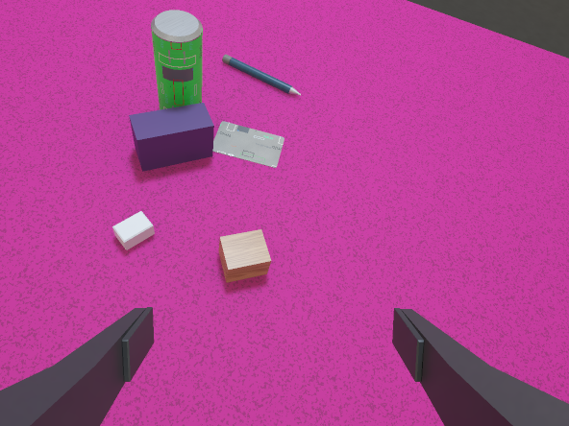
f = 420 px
closer to camera: point (42, 343) or the marker seen at (259, 75)?
(A) the marker seen at (259, 75) (B) point (42, 343)
B
Which is nearest the camera out of the card seen at (248, 144) and the block seen at (172, 135)?
(A) the block (B) the card
A
Estimate depth: point (314, 290).
(A) 22 cm (B) 11 cm (C) 45 cm (D) 90 cm
C
How far is the block seen at (172, 135) from the card seen at (248, 144)?
(A) 19 cm (B) 4 cm (C) 6 cm (D) 11 cm
D
Camera-to-can seen at (178, 58) range?
(A) 44 cm (B) 9 cm (C) 15 cm (D) 26 cm
A
How far into the scene is point (60, 345), counting from the camera?
(A) 68 cm (B) 21 cm (C) 38 cm
C
what is distance of point (446, 175) to the camera
(A) 37 cm (B) 89 cm (C) 140 cm (D) 57 cm
D
Depth of point (483, 159) from the viewer?
(A) 14 cm (B) 60 cm (C) 29 cm
B
